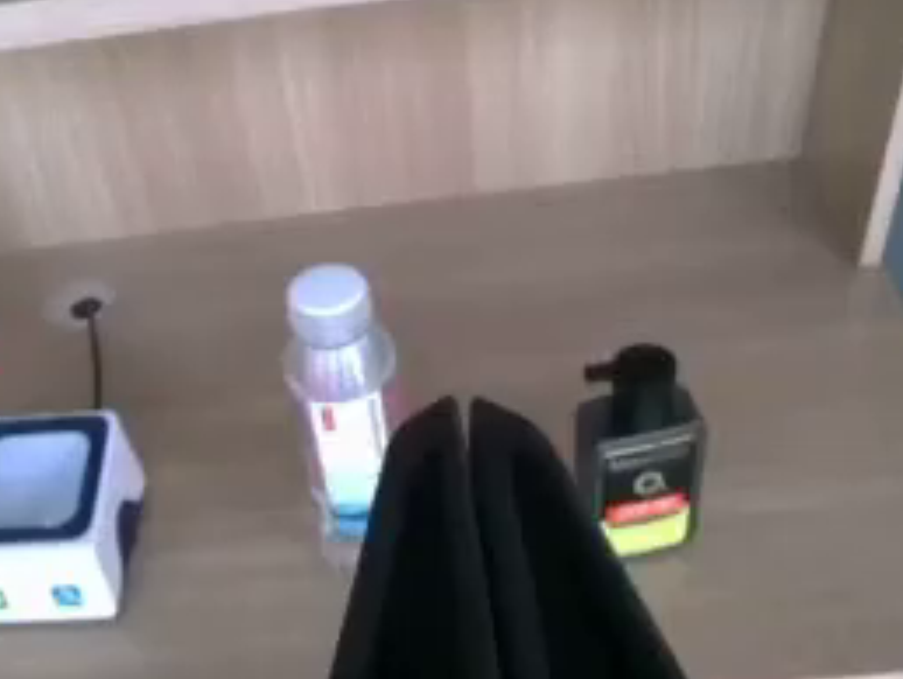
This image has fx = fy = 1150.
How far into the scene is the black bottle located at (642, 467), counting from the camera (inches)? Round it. 24 in
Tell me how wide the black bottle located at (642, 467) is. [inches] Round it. 3 in
